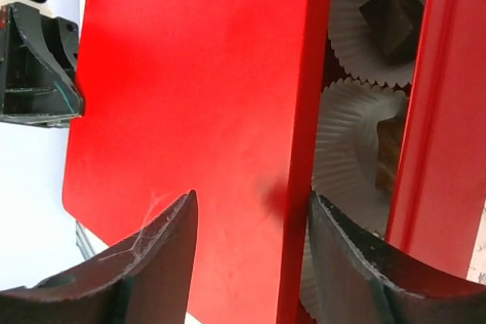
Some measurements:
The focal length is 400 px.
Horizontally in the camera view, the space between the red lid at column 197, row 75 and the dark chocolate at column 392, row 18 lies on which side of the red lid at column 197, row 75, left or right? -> Right.
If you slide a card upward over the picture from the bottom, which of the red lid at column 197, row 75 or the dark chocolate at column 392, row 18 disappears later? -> The dark chocolate.
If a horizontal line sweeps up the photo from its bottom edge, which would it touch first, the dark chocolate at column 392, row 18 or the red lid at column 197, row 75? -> The red lid.
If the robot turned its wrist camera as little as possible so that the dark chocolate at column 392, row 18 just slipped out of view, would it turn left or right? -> Left.
